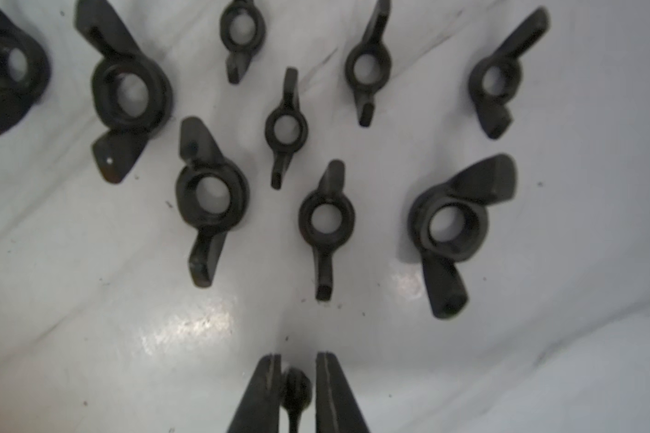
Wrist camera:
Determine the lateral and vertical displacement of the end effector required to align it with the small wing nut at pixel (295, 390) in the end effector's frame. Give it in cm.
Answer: 0.3 centimetres left, then 0.8 centimetres down.
